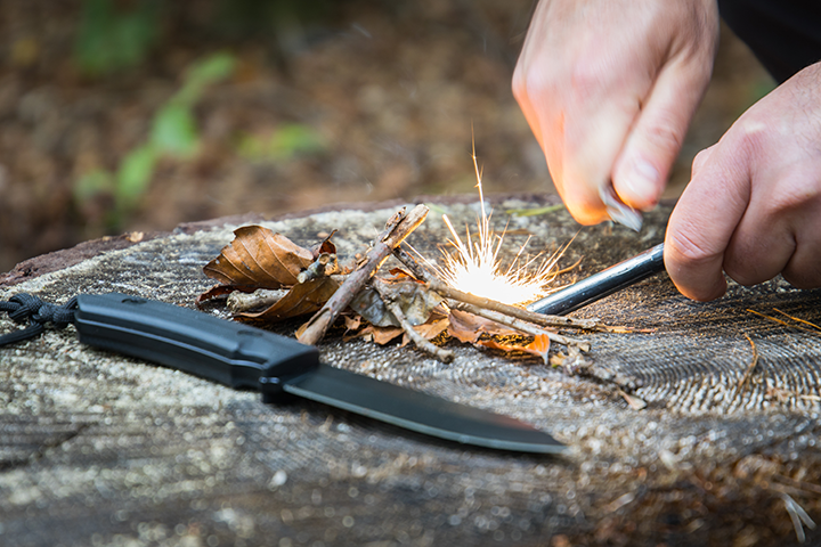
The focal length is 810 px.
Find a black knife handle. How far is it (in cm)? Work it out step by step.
Pixel: (193, 341)
Opposite edges: (76, 313), (316, 366)
Size in pixels = √((316 - 76)² + (366 - 313)²) = 246 px
Real size ≈ 9.7 cm
Distance from the camera = focal length · real size / size in pixels = 810 · 9.7 / 246 = 31.9 cm
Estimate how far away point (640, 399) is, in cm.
30.5
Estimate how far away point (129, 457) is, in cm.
27.6
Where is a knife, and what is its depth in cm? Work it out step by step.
Pixel: (285, 372)
Opposite edges: (76, 310), (559, 450)
Size in pixels = √((559 - 76)² + (450 - 310)²) = 503 px
Real size ≈ 19.1 cm
Distance from the camera = focal length · real size / size in pixels = 810 · 19.1 / 503 = 30.8 cm
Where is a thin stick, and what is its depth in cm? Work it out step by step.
Pixel: (492, 303)
Opposite edges: (393, 255), (606, 331)
Size in pixels = √((606 - 393)² + (331 - 255)²) = 226 px
Real size ≈ 10.1 cm
Distance from the camera = focal length · real size / size in pixels = 810 · 10.1 / 226 = 36.2 cm
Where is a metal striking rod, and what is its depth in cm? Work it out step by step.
Pixel: (602, 284)
Opposite edges: (529, 310), (663, 256)
Size in pixels = √((663 - 529)² + (310 - 256)²) = 144 px
Real size ≈ 6.7 cm
Distance from the camera = focal length · real size / size in pixels = 810 · 6.7 / 144 = 37.7 cm
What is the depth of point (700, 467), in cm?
26.9
